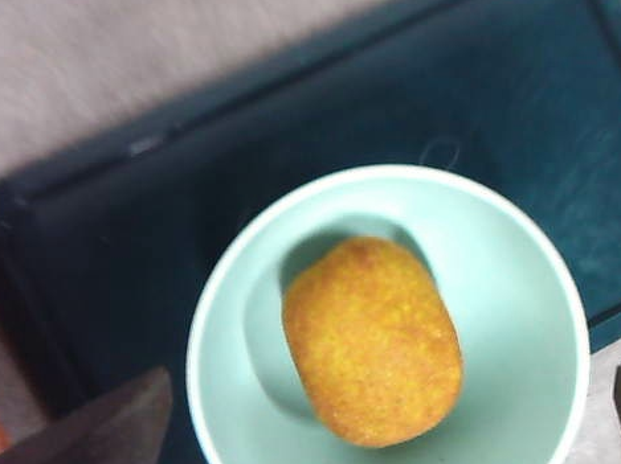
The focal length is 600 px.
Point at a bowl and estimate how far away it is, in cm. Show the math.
Position in the image: (523, 407)
Edges: (187, 359), (588, 359)
Size in the image = 588 - 187 = 401 px
Actual size ~ 12.7 cm
Depth = focal length * actual size / size in the image = 600 * 12.7 / 401 = 19.0 cm
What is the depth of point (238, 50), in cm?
23.7
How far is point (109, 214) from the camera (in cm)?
22.7
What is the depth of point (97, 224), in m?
0.226
